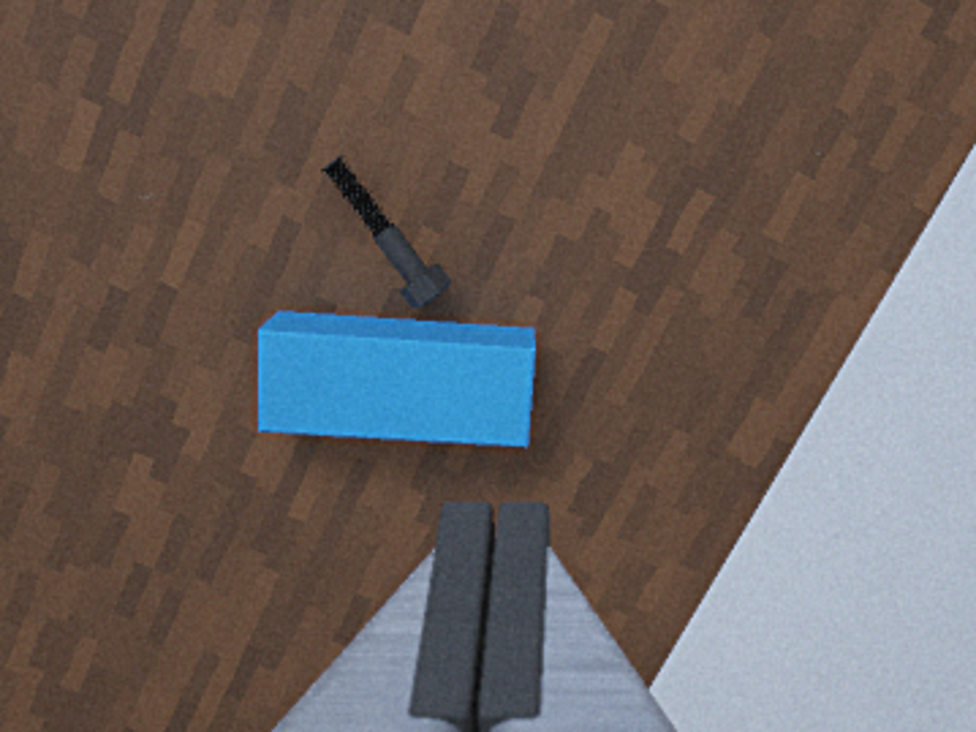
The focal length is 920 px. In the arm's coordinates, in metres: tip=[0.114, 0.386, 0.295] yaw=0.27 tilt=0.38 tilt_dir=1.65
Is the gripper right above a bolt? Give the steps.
Bolt: at (390, 240)
Spot straight below the gripper: (505, 207)
Error right in the image: about -0.050 m
Error up in the image: about -0.012 m
Image right, in the arm's axes = (cos(yaw), sin(yaw)) = (cos(0.27), sin(0.27)) = (0.964, 0.267)
Image up, in the arm's axes = (-sin(yaw), cos(yaw)) = (-0.267, 0.964)
Move = error right * image right + error up * image up = -0.050 * (0.964, 0.267) + (-0.012) * (-0.267, 0.964) = (-0.045, -0.025) m
Target = tip + move = (0.114, 0.386) + (-0.045, -0.025) = (0.069, 0.361) m
Length of the move = sqrt((-0.045)^2 + (-0.025)^2) = 0.051 m
Lined up (within 0.02 m)? 0.051 >= 0.02, so no
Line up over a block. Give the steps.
Block: at (395, 379)
Spot straight below the gripper: (505, 207)
Error right in the image: about -0.048 m
Error up in the image: about -0.068 m
Image right, in the arm's axes = (cos(yaw), sin(yaw)) = (cos(0.27), sin(0.27)) = (0.964, 0.267)
Image up, in the arm's axes = (-sin(yaw), cos(yaw)) = (-0.267, 0.964)
Move = error right * image right + error up * image up = -0.048 * (0.964, 0.267) + (-0.068) * (-0.267, 0.964) = (-0.028, -0.078) m
Target = tip + move = (0.114, 0.386) + (-0.028, -0.078) = (0.086, 0.308) m
Length of the move = sqrt((-0.028)^2 + (-0.078)^2) = 0.083 m
Lined up before the move (within 0.02 m)? 0.083 >= 0.02, so no
